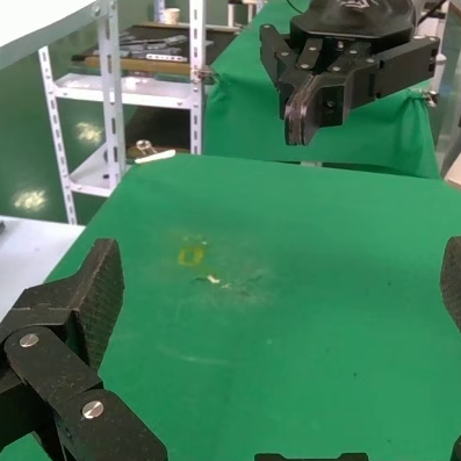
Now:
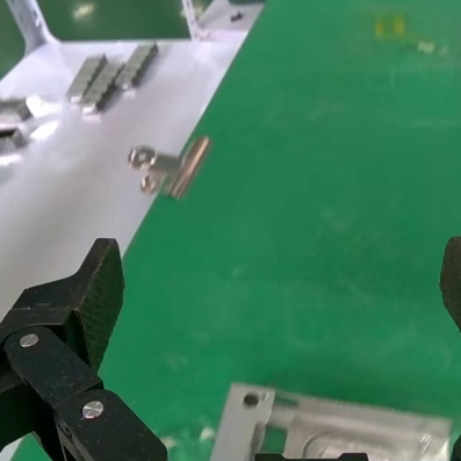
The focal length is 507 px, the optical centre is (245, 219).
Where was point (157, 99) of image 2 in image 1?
out of view
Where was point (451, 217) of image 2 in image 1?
[187, 459]
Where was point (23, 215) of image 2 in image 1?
out of view
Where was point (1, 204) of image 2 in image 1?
out of view
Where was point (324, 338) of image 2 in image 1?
out of view
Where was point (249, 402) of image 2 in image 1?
out of view
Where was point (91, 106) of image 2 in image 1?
out of view
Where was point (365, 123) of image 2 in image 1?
[143, 354]
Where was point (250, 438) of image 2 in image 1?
out of view
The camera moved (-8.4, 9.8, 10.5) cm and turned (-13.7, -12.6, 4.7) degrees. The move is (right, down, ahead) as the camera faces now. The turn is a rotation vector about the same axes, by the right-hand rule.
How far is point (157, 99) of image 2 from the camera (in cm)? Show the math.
Same point in image 1: out of view, so can't triangulate
Depth by eye ~ 71.1 cm
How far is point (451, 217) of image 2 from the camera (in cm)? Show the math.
Same point in image 1: (187, 459)
Lens distortion: small
Without the rotation = (187, 459) rotated by (13.7, 12.6, -4.7) degrees = (313, 323)
Shift in x = 313 - 451 = -138 px
Pixels from centre = 313 - 245 = 68 px
Depth = (focal length * move right - pixels from centre * move ahead) / shift = (507 * (-8.4) - 68 * 10.5) / (-138) = (-4258.8 - 714) / (-138) = -4972.8 / (-138) = 36.0 cm
